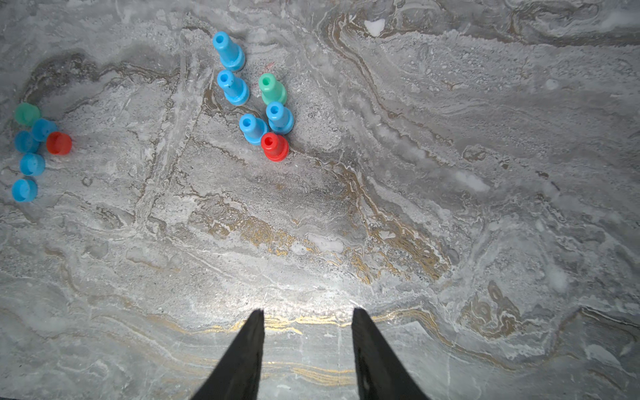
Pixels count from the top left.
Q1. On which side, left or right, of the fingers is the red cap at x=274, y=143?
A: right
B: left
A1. B: left

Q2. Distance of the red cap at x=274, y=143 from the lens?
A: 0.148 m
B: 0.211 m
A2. B: 0.211 m

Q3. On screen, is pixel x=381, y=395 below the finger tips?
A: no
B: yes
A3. B: yes

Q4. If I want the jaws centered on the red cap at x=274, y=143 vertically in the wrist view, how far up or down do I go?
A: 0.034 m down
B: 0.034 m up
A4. B: 0.034 m up

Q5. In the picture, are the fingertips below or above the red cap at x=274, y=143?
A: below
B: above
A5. A: below

